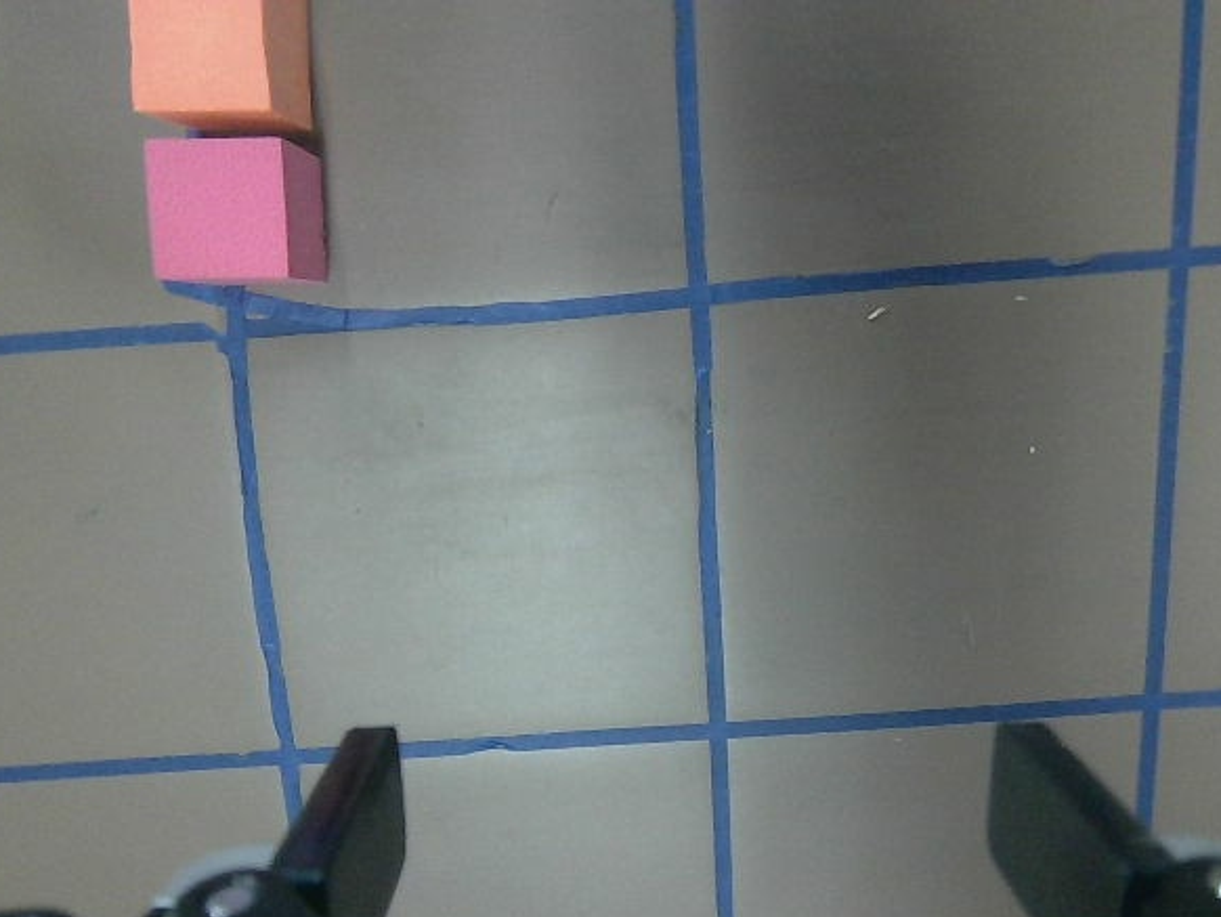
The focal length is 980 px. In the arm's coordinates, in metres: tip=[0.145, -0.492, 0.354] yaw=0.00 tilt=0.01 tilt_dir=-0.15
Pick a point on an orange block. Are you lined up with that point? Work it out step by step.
Orange block: at (219, 64)
Spot straight below the gripper: (654, 432)
Offset right in the picture ≈ -0.184 m
Offset up in the picture ≈ 0.168 m
Picture right, in the arm's axes = (cos(yaw), sin(yaw)) = (cos(0.00), sin(0.00)) = (1.000, 0.000)
Picture up, in the arm's axes = (-sin(yaw), cos(yaw)) = (0.000, 1.000)
Move = offset right × picture right + offset up × picture up = -0.184 × (1.000, 0.000) + 0.168 × (0.000, 1.000) = (-0.184, 0.168) m
Goal = tip + move = (0.145, -0.492) + (-0.184, 0.168) = (-0.039, -0.324) m
Distance to move = √((-0.184)² + 0.168²) = 0.249 m
Lined up (within 0.02 m)? 0.249 ≥ 0.02, so no
